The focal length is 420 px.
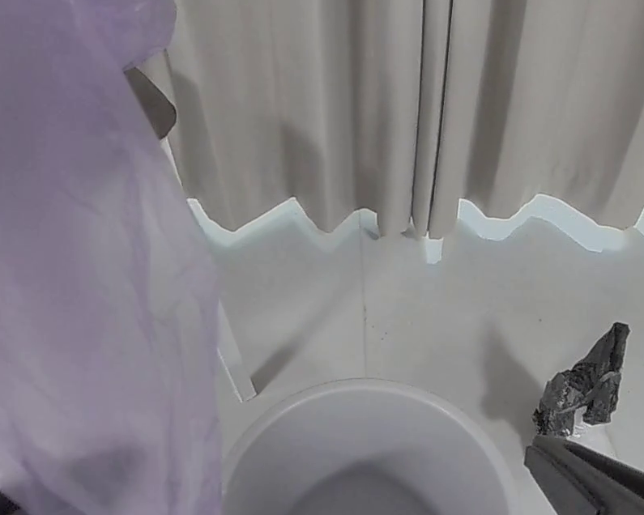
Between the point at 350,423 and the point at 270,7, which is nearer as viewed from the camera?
the point at 350,423

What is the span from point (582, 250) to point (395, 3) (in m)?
0.599

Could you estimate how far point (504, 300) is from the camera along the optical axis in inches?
27.28

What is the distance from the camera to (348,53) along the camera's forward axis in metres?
0.627

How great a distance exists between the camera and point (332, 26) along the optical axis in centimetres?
56.2

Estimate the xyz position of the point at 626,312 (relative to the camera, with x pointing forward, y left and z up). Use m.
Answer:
(0.647, -0.544, -0.102)

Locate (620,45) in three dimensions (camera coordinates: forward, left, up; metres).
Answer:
(0.559, -0.503, 0.351)

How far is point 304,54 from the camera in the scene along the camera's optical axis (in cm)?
58.8

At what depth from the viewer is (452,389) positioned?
1.929 feet

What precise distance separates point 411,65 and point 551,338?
48.4 centimetres

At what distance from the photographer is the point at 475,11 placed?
501 millimetres

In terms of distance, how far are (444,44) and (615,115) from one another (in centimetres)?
37.7

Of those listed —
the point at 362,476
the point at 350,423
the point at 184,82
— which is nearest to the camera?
the point at 350,423

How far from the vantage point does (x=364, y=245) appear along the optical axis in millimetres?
814

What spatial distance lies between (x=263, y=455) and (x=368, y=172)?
553 mm

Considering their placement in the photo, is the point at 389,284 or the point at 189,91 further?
the point at 389,284

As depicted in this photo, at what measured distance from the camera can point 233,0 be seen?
1.852 feet

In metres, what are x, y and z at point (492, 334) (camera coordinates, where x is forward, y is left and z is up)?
(0.649, -0.276, -0.126)

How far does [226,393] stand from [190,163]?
0.428 m

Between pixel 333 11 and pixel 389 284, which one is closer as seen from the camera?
pixel 333 11

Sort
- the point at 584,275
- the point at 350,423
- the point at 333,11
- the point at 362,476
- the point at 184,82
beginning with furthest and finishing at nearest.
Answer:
the point at 584,275, the point at 184,82, the point at 333,11, the point at 362,476, the point at 350,423

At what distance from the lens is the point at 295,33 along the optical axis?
1.881ft

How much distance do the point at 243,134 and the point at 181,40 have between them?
0.658ft
